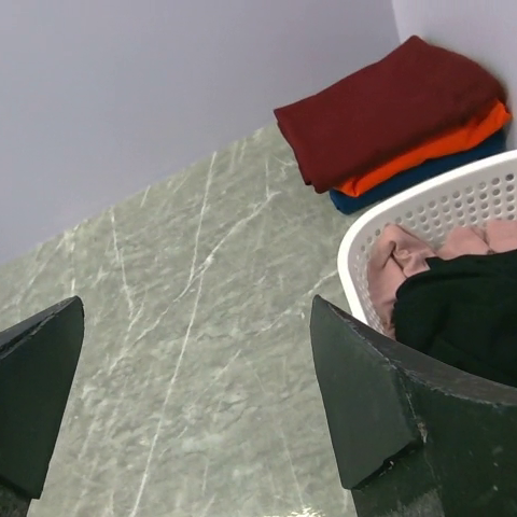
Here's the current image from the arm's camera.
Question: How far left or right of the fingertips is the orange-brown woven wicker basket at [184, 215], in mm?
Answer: This photo doesn't show any orange-brown woven wicker basket.

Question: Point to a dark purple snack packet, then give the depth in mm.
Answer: I can't answer that: there isn't a dark purple snack packet in the photo.

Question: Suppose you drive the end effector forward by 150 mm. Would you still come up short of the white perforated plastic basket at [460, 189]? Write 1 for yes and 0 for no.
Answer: 1

